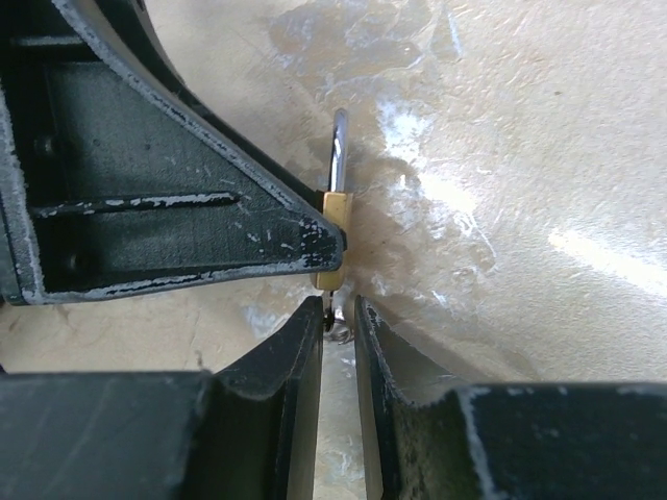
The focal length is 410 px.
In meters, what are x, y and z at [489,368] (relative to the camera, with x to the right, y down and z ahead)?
(0.048, 0.037, 0.134)

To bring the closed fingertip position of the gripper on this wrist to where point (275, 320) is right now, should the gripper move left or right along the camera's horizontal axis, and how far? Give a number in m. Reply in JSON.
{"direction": "left", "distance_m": 0.027}

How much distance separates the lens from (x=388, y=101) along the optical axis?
0.533 feet

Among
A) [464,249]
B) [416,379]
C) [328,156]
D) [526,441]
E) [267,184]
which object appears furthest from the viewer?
[328,156]

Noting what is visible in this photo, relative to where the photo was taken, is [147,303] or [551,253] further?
[147,303]

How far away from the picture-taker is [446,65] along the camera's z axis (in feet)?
0.50

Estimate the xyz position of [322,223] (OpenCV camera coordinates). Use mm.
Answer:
(-6, -10, 120)

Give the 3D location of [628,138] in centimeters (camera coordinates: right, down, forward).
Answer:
(8.7, -3.6, 12.2)

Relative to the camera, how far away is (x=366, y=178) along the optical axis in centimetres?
16.3

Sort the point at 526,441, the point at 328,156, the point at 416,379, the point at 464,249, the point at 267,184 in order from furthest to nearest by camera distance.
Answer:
the point at 328,156
the point at 464,249
the point at 267,184
the point at 416,379
the point at 526,441

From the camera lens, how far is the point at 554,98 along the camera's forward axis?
0.13 metres

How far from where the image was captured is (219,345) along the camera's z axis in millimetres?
191

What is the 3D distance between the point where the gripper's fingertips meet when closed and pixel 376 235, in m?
0.03

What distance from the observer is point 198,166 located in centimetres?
11.2

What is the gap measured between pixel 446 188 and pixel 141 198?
9.9 centimetres

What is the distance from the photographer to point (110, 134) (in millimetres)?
107

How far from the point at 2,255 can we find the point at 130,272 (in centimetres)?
2.9

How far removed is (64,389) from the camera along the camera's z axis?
1.31 inches

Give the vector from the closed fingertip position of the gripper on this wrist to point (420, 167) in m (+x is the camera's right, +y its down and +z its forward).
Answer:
(0.031, -0.051, 0.004)

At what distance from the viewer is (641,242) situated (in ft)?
0.39

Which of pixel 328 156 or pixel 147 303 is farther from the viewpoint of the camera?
pixel 147 303

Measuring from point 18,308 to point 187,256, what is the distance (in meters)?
0.25

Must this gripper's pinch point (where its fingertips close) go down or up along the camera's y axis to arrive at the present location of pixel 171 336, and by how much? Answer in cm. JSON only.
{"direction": "down", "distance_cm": 2.3}

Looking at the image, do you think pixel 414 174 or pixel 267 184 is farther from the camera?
pixel 414 174

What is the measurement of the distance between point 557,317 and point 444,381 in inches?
2.73

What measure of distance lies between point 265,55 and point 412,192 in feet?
0.35

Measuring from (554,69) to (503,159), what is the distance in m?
0.03
